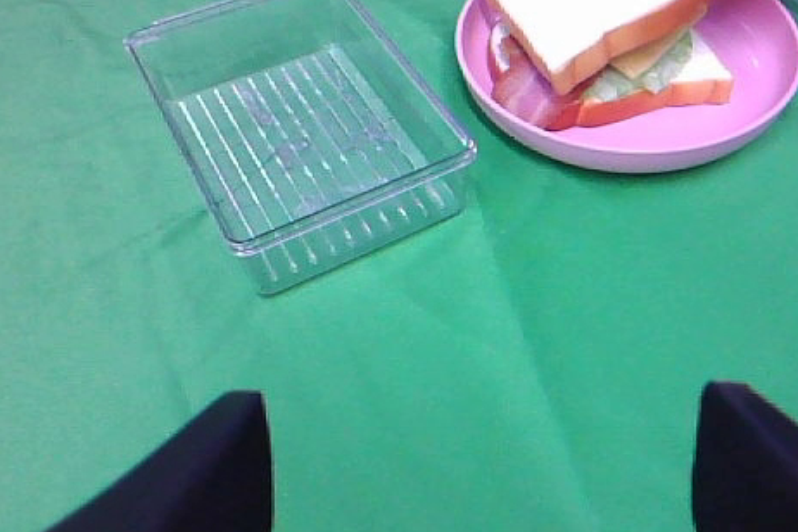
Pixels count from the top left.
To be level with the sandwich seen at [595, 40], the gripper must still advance 37.2 cm.
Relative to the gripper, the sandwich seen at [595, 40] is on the right.
